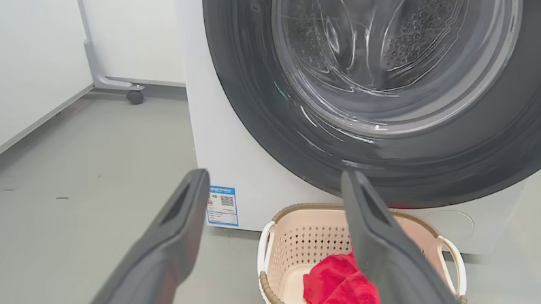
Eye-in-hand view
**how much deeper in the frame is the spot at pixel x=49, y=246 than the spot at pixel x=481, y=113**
About 27.7 cm

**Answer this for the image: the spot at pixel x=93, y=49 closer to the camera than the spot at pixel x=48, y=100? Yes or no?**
No

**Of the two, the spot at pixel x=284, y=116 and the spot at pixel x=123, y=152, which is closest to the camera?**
The spot at pixel x=284, y=116

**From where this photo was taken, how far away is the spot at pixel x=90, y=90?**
About 141.2 cm

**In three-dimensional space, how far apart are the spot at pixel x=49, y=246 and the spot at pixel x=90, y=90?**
About 88.4 cm

